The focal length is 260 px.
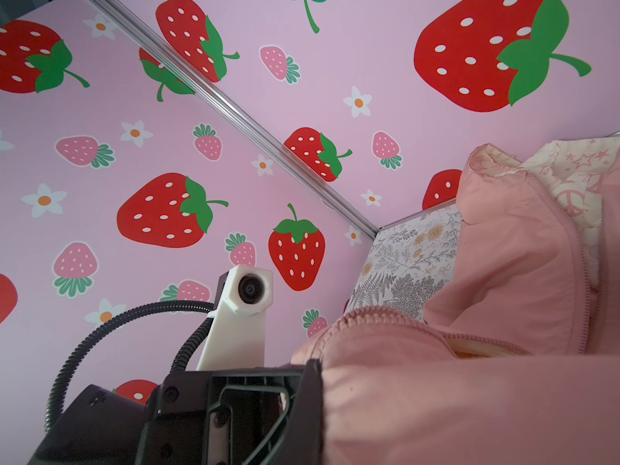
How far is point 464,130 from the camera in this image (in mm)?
475

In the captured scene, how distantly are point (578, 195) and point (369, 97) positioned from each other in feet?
1.224

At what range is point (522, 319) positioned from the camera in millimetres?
267

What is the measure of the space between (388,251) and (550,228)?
397 millimetres

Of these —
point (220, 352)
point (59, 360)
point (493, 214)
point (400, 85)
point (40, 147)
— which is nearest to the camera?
point (220, 352)

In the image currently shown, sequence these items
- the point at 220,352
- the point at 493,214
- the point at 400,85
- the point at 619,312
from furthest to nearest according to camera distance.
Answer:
1. the point at 400,85
2. the point at 493,214
3. the point at 619,312
4. the point at 220,352

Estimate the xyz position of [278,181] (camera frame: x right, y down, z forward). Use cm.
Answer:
(-9.2, -14.0, 77.1)

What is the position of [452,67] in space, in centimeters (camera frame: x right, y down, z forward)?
(23.3, -25.2, 40.9)

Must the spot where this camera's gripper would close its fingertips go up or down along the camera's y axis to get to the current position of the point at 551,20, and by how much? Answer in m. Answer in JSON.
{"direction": "up", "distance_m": 0.303}

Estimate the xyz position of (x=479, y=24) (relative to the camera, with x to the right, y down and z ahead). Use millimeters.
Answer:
(240, -276, 352)

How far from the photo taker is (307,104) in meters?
0.616

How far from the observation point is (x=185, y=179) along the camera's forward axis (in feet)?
2.196

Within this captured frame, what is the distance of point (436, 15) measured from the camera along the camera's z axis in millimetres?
370

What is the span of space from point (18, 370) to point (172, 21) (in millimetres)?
732

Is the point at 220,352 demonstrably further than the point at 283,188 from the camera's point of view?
No

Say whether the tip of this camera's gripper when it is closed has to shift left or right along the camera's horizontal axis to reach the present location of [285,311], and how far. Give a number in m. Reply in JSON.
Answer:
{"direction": "left", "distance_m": 0.067}

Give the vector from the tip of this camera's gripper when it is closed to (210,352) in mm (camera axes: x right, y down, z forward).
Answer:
(-53, 7, 40)

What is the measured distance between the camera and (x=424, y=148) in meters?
0.550

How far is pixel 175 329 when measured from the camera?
0.593 m

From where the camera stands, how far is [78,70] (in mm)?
624

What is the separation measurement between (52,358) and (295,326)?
0.475 m

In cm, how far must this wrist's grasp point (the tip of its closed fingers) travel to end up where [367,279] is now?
61.1

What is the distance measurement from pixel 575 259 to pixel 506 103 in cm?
27.5

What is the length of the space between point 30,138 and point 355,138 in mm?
688

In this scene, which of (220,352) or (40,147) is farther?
(40,147)

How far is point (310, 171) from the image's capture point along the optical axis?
0.790 m

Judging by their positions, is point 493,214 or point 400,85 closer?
point 493,214
